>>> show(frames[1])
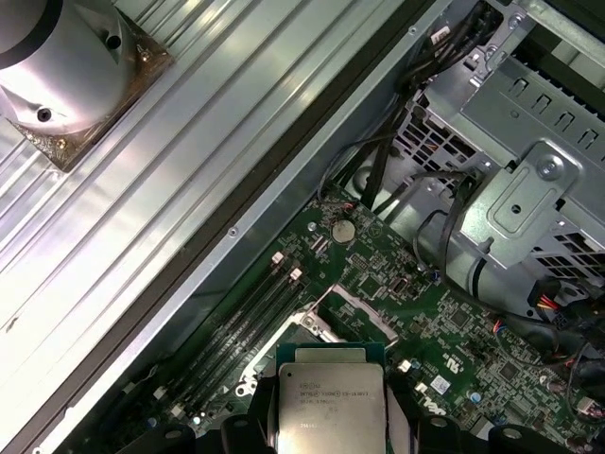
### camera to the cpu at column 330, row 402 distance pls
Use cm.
14.8

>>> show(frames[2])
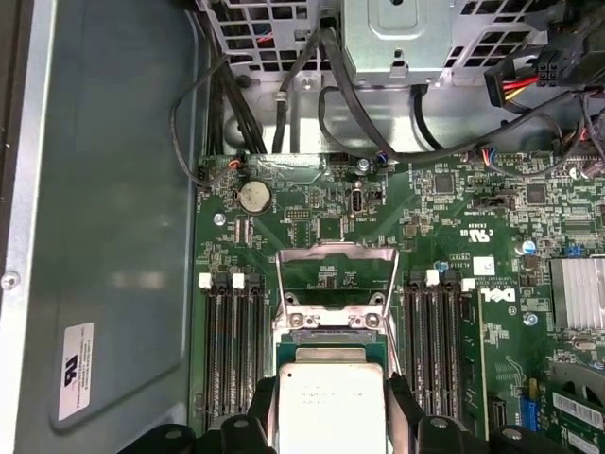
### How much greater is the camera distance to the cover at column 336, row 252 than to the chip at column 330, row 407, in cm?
8.5

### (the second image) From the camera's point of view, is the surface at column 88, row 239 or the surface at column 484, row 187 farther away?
surface at column 484, row 187

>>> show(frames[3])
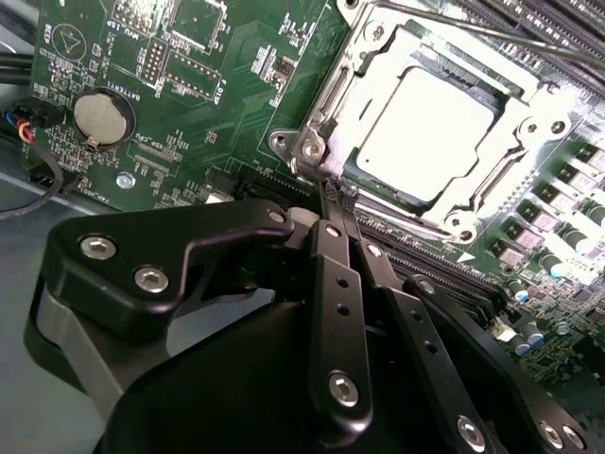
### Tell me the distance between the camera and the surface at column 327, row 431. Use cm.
6.0

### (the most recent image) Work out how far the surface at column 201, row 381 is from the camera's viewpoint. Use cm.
6.4

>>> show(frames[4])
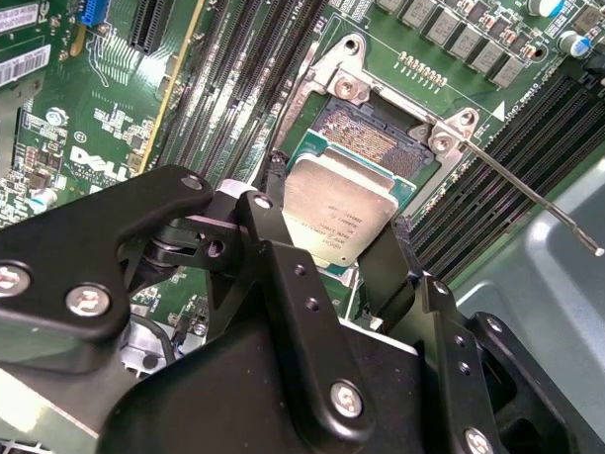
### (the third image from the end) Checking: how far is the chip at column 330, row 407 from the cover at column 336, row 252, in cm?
10.3

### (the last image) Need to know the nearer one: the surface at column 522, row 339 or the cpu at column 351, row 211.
cpu at column 351, row 211

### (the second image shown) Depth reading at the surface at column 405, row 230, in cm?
23.8

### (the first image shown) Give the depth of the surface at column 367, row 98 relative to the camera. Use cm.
19.2

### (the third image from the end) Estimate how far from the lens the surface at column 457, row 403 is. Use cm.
22.1

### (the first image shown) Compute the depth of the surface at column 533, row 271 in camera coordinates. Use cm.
33.2

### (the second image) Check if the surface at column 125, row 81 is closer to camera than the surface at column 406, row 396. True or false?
false

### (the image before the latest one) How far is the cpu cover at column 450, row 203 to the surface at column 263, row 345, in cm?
11.1

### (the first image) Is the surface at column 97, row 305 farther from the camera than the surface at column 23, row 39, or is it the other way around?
surface at column 97, row 305

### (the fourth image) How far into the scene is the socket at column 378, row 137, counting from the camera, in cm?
16.1

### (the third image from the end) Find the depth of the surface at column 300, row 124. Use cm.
26.8

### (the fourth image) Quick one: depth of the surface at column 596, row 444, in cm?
8.6

